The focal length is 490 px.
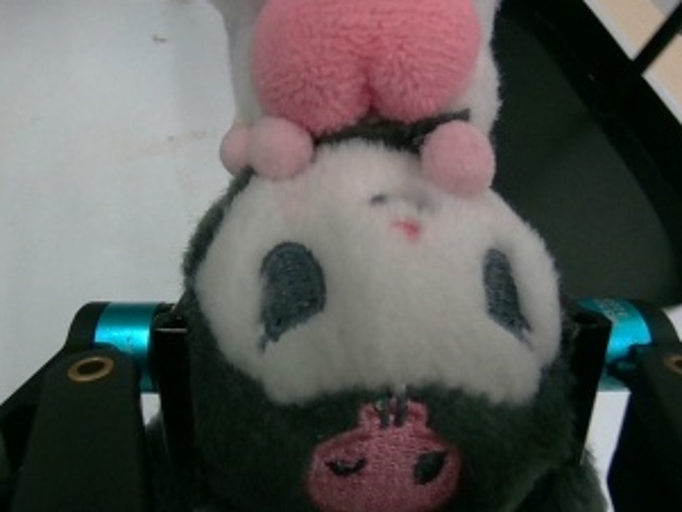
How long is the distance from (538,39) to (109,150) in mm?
327

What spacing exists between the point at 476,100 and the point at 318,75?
2.4cm

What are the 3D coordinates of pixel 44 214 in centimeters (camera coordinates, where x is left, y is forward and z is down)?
(16.8, 26.6, -2.4)

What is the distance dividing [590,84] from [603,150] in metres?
0.057

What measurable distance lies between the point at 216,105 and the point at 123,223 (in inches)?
4.04

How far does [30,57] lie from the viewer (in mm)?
315

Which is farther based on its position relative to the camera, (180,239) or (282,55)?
(180,239)

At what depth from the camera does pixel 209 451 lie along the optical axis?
7.1cm

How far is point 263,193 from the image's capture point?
71 mm

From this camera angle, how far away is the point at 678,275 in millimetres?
307

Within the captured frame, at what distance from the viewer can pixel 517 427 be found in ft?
0.228

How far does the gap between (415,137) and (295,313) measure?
0.100 ft

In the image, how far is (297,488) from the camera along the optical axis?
0.223 ft

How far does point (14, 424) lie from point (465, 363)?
0.064 meters

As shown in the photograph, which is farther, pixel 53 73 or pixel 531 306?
pixel 53 73

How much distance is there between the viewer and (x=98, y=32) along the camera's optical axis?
0.334 metres

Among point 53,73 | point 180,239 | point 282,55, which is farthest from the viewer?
point 53,73

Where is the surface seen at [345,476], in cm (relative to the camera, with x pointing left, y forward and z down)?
(-0.1, 6.7, 3.0)

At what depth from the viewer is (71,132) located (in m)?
0.293

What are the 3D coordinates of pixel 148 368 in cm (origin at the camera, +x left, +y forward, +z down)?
(3.2, 7.8, 1.8)

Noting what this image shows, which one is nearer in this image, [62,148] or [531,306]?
[531,306]

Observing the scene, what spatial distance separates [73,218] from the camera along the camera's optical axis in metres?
0.267

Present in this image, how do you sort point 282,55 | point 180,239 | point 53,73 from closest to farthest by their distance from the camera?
point 282,55 → point 180,239 → point 53,73
